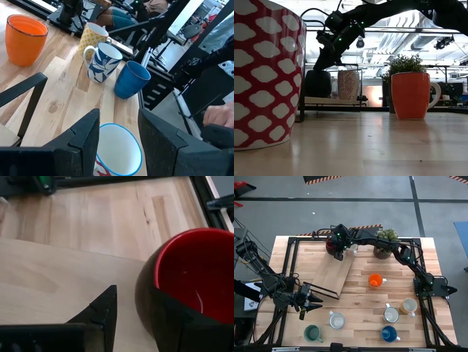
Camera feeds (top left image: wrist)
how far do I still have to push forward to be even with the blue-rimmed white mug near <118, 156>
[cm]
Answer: 9.0
